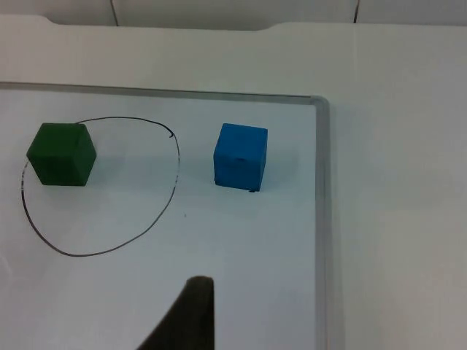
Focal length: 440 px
Q1. Would you say the green cube at pixel <62, 154> is wider than 50 mm? Reply YES or NO.
A1. YES

Q2. Determine the distance from the blue cube at pixel <241, 156> to the green cube at pixel <62, 154>.
A2. 181 mm

